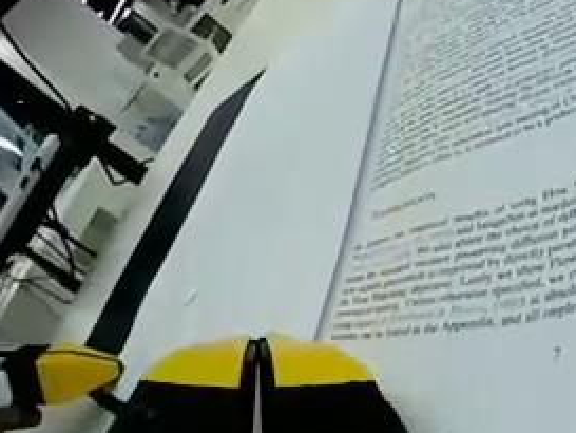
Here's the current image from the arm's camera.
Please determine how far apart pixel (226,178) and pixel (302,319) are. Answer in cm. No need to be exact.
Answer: ~17 cm
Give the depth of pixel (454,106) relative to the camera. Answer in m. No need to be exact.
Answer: ~0.13 m
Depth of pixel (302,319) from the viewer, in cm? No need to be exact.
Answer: ~14 cm
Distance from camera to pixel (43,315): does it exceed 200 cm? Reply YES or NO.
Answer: NO
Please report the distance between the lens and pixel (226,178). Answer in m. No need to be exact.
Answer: ~0.29 m
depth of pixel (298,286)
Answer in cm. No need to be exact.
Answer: ~15 cm
